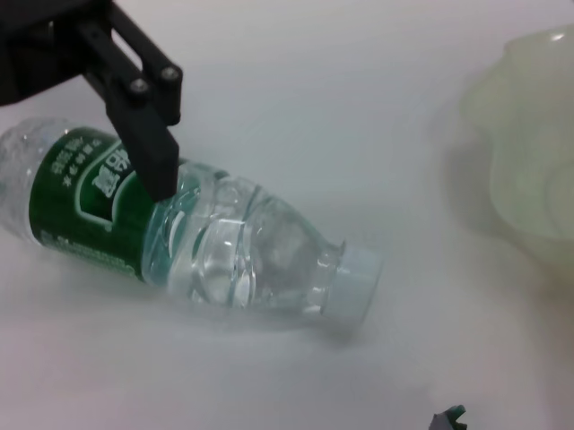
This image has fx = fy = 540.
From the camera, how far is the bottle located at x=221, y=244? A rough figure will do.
22 centimeters
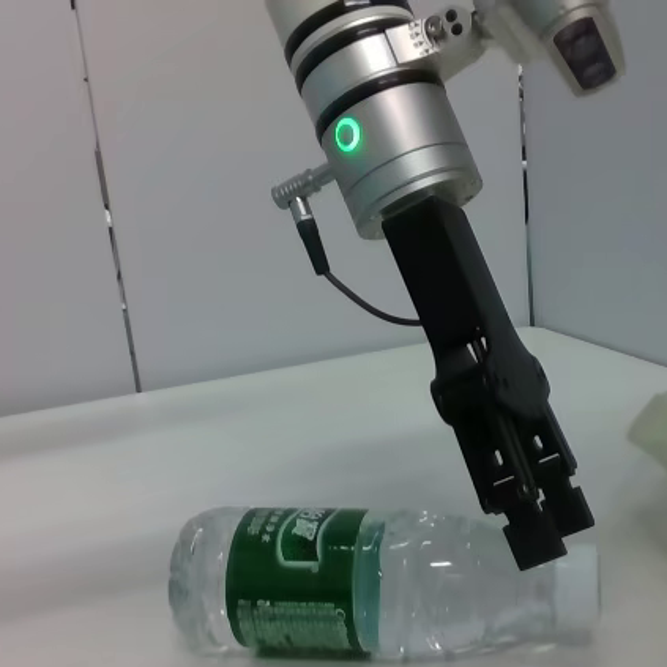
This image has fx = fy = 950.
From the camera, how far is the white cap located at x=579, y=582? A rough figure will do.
38 centimeters
